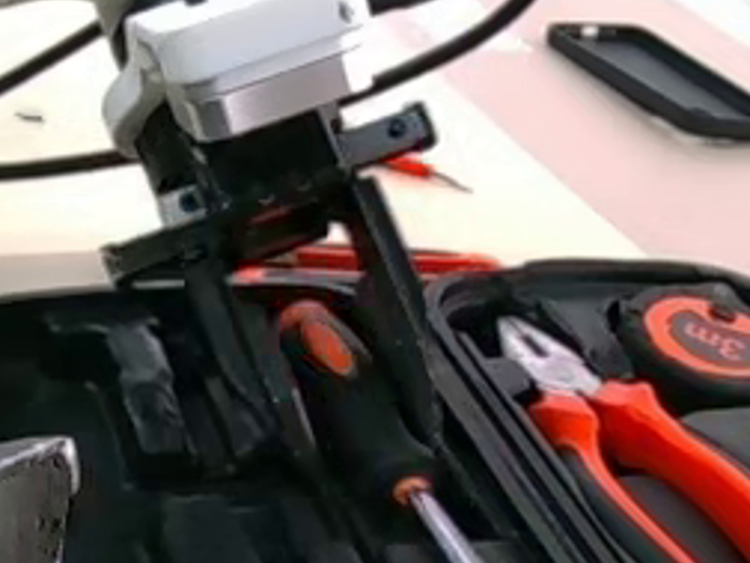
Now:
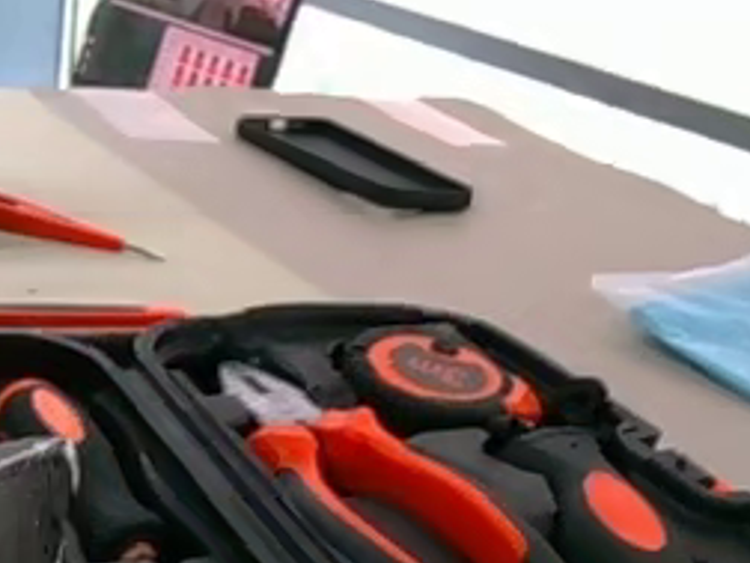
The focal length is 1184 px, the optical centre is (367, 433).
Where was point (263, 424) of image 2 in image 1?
[544, 392]
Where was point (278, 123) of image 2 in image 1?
[589, 30]
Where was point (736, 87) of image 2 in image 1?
out of view
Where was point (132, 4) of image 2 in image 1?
out of view
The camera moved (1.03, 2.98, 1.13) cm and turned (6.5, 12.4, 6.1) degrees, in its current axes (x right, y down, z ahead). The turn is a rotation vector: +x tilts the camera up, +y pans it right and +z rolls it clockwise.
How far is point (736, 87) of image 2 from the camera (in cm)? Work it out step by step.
Same point in image 1: out of view, so can't triangulate
Depth ≈ 99.6 cm
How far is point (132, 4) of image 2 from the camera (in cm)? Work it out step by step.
Same point in image 1: out of view, so can't triangulate
Depth ≈ 120.6 cm
